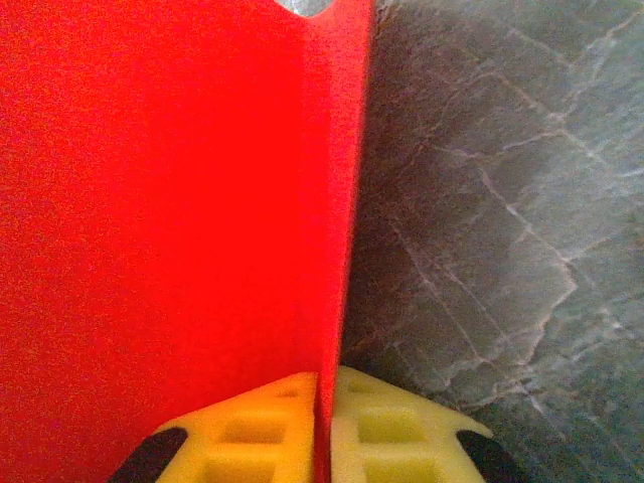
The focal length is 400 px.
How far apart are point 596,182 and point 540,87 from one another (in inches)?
0.75

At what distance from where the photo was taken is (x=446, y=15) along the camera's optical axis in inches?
3.12

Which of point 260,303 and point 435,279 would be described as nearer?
point 435,279

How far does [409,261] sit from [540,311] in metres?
0.027

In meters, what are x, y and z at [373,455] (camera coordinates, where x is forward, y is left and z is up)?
(0.058, -0.008, -0.031)

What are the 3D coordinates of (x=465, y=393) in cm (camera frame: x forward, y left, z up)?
(7.6, -2.9, -2.9)

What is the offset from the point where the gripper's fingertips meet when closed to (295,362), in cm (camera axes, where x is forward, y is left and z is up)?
(1.8, 0.7, 0.1)

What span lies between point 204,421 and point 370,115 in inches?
2.85

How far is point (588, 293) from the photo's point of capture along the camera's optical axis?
63mm

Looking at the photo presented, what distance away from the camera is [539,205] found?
68mm

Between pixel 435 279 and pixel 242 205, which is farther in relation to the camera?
pixel 242 205

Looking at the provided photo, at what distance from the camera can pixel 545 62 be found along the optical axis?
0.067 metres

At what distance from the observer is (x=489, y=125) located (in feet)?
0.241

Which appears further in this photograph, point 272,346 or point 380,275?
point 272,346

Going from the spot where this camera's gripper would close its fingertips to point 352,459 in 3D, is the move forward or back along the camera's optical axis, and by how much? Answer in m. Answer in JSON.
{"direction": "back", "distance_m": 0.037}

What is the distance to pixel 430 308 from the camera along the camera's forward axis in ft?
0.268

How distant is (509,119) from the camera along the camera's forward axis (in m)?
0.071

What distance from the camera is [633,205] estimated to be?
0.059 metres

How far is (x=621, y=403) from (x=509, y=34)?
0.210 ft

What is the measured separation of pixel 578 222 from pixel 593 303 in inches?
0.51

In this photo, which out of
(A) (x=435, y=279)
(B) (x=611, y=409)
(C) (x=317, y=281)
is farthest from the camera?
(C) (x=317, y=281)

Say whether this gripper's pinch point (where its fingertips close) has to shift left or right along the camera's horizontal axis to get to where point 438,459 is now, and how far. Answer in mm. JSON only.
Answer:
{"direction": "right", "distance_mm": 16}

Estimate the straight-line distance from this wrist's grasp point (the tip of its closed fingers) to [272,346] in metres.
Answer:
0.025

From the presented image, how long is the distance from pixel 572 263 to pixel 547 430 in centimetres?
2.9

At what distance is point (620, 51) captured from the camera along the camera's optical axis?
2.37 inches

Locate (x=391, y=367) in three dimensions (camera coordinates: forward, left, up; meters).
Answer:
(0.088, -0.017, -0.028)

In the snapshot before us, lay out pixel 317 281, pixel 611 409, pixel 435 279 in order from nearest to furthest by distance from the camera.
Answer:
pixel 611 409 → pixel 435 279 → pixel 317 281
